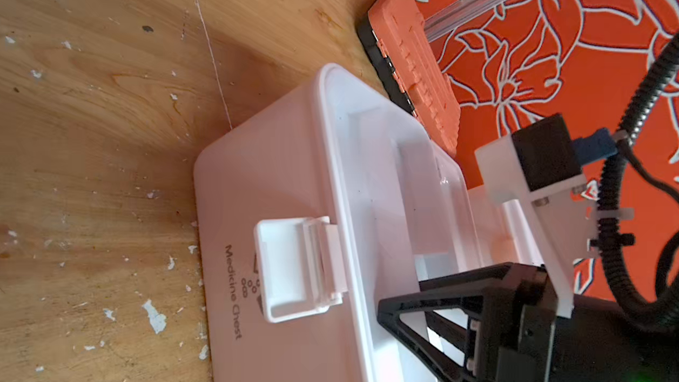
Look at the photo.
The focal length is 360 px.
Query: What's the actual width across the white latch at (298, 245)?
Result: 4.0 cm
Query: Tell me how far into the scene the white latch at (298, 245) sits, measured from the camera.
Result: 18.2 cm
